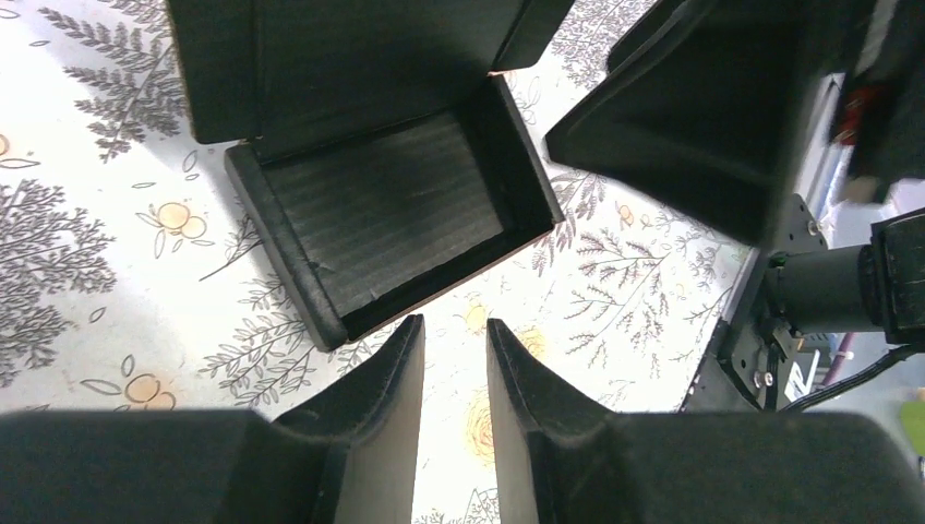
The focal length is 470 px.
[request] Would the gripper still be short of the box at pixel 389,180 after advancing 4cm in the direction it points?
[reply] Yes.
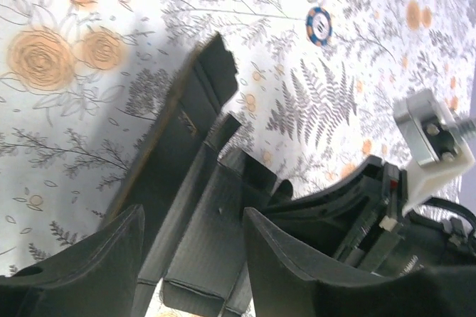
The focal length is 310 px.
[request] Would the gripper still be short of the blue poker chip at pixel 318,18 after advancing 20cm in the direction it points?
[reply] Yes.
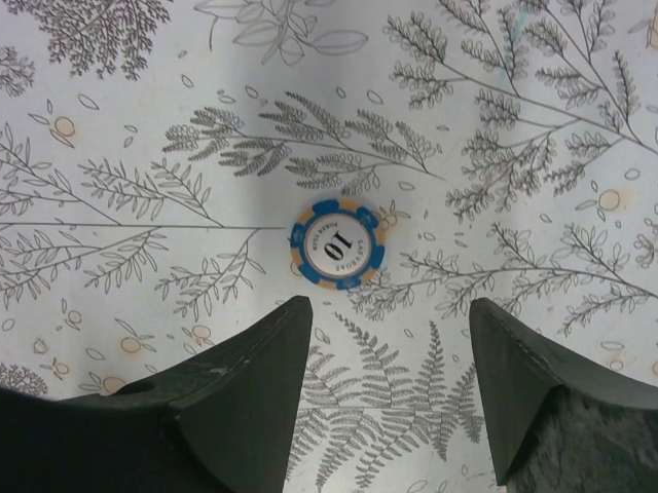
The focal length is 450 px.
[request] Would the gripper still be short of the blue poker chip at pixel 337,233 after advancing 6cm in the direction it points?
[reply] No.
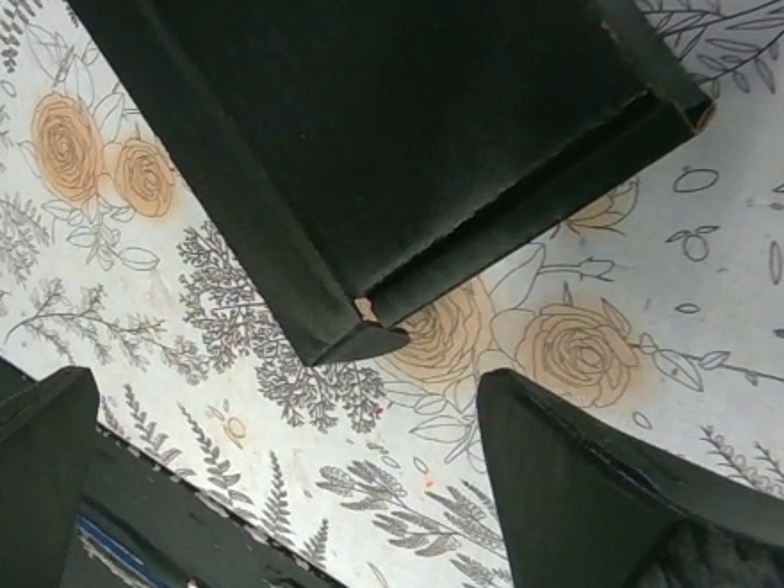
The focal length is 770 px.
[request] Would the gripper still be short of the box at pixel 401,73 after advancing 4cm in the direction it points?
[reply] Yes.
